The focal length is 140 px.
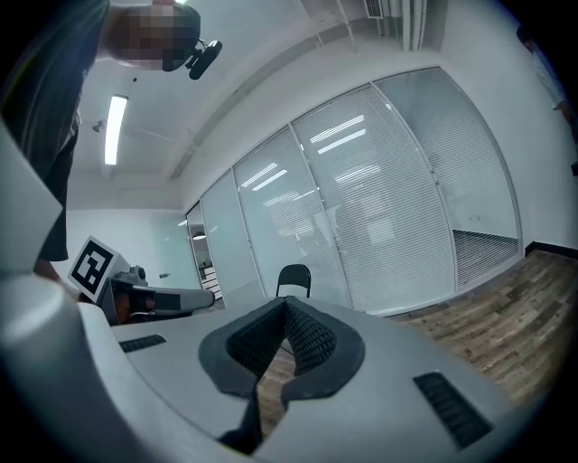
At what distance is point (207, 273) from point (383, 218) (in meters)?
3.58

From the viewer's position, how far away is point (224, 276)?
225.5cm

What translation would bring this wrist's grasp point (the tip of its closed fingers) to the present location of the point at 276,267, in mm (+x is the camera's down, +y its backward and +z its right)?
(424, -1581, -132)

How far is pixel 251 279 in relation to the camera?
191.6 cm

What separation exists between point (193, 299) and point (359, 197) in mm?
1384

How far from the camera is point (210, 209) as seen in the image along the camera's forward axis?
236.3cm

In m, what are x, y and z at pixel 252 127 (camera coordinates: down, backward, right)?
(-1.565, -1.791, -0.545)

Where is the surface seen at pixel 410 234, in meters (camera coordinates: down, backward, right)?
(0.046, -0.979, 1.094)

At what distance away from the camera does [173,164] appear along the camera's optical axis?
251.9cm

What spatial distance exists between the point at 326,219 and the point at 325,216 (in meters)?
0.03

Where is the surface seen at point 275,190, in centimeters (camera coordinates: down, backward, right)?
(-48.0, -163.6, -14.6)

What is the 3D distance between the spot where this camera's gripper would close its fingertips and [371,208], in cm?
132.9

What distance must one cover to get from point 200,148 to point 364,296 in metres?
3.98

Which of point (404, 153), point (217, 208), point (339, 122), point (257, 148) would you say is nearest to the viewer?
point (404, 153)

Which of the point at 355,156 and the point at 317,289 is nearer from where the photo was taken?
the point at 355,156

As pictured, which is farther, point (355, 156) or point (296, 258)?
point (296, 258)

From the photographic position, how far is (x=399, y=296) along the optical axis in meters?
1.02

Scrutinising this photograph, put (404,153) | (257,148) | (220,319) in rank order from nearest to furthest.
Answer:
(220,319)
(404,153)
(257,148)

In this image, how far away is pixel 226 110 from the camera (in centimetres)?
199.3

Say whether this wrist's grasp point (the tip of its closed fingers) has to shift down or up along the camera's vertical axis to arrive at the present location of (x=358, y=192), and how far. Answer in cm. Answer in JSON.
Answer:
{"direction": "up", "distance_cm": 41.0}

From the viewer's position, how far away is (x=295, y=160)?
1.49 meters

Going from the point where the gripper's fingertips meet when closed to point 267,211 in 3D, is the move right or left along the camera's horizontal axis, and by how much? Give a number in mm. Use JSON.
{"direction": "left", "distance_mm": 247}

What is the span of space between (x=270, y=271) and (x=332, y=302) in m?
0.85

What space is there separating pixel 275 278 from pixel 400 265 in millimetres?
1418

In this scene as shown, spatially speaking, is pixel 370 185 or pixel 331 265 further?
pixel 331 265

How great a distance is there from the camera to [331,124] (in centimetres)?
125.7

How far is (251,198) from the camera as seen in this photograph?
6.029 feet
